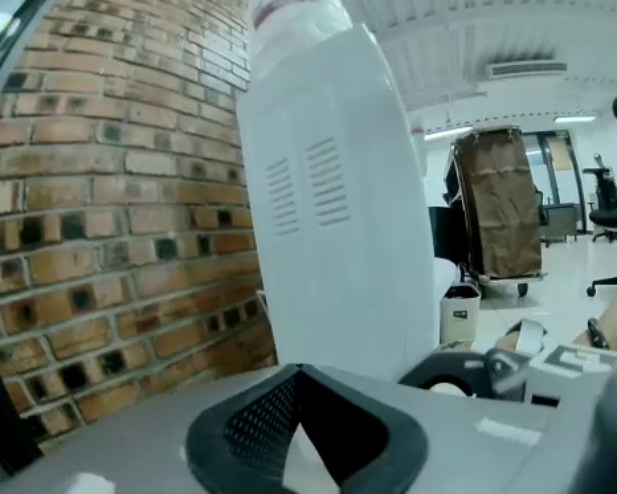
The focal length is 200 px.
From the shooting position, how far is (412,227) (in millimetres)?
217

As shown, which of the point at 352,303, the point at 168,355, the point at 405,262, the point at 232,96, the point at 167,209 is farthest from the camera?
the point at 232,96

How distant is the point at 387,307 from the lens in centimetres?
24.0

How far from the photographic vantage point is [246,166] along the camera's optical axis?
0.345m

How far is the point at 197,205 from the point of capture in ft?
1.356

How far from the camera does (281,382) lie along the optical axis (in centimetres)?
8.0

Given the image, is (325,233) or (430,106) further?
(430,106)

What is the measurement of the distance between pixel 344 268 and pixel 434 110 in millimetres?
4836

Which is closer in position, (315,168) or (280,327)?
(315,168)

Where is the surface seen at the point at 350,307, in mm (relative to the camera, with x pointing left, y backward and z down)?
(-59, -269, 84)

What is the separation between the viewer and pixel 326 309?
28.9 cm

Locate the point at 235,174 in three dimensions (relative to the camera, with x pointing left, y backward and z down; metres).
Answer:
(0.197, -0.513, -0.201)

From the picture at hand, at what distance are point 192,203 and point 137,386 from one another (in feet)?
1.271

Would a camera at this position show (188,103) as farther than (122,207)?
Yes

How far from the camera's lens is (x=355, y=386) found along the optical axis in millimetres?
76

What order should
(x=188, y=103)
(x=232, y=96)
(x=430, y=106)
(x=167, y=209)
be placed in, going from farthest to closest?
(x=430, y=106) > (x=232, y=96) > (x=188, y=103) > (x=167, y=209)

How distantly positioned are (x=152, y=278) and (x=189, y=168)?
0.843 feet

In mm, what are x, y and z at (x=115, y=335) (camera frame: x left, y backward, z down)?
(325, -233, 145)

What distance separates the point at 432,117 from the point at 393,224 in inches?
188.36

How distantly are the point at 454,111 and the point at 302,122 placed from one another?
4825 millimetres

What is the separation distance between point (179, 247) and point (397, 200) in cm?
39.6

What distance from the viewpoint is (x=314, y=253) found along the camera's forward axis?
29.1 cm

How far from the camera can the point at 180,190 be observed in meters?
0.379
